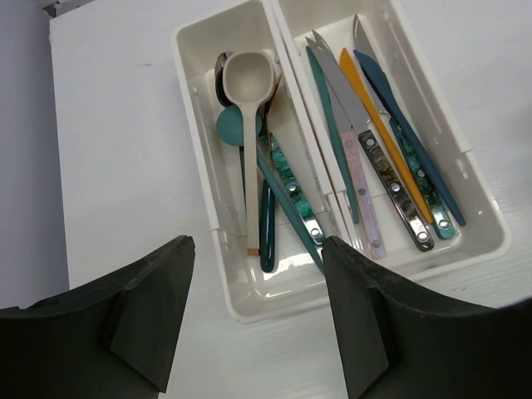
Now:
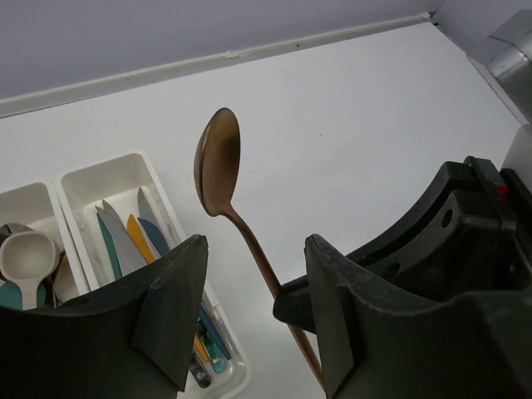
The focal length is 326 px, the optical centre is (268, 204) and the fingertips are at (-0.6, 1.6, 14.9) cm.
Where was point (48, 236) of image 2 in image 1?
[267, 57]
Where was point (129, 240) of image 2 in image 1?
[342, 77]
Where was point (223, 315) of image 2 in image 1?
[475, 166]
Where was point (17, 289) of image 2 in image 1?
[239, 113]
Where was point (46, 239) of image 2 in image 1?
[265, 61]
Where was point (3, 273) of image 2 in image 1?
[227, 95]
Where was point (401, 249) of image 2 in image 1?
out of view
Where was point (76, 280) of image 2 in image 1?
[296, 105]
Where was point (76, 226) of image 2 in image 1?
[294, 49]
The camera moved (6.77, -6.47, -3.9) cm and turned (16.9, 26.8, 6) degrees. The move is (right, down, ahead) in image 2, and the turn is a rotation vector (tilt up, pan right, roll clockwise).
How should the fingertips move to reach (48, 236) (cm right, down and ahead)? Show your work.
In image 1: (267, 57)
Lens distortion: small
With the camera's turn undone = (267, 57) rotated by (-16.9, -26.8, -6) degrees = (97, 161)
Parallax in y = 161 − 236 = -75 px
Pixels from centre = 161 − 204 = -43 px
Depth = (focal length × move down − pixels from centre × move ahead) / parallax = (326 × (-6.47) − (-43) × (-3.9)) / (-75) = (-2109.22 − 167.7) / (-75) = -2276.92 / (-75) = 30.4 cm
Right of the camera ≈ -20.7 cm
Down from the camera ≈ 3.1 cm
From the fingertips = (right, down, depth) − fingertips = (-20.7, 3.1, 30.4) − (-0.6, 1.6, 14.9) = (-20.1, 1.5, 15.5) cm
Between the fingers? no
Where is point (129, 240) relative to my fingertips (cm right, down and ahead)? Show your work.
In image 1: (342, 77)
Lens distortion: small
With the camera's turn undone = (342, 77) rotated by (-16.9, -26.8, -6) degrees = (178, 181)
Parallax in y = 181 − 240 = -59 px
Pixels from centre = 181 − 204 = -23 px
Depth = (focal length × move down − pixels from centre × move ahead) / parallax = (326 × (-6.47) − (-23) × (-3.9)) / (-59) = (-2109.22 − 89.7) / (-59) = -2198.92 / (-59) = 37.3 cm
Right of the camera = (x − centre x) × depth / focal length = (129 − 268) × 37.3 / 326 = -15.9 cm
Down from the camera = (y − centre y) × depth / focal length = (240 − 204) × 37.3 / 326 = 4.1 cm
From the fingertips = (right, down, depth) − fingertips = (-15.9, 4.1, 37.3) − (-0.6, 1.6, 14.9) = (-15.3, 2.5, 22.4) cm
Between the fingers? no
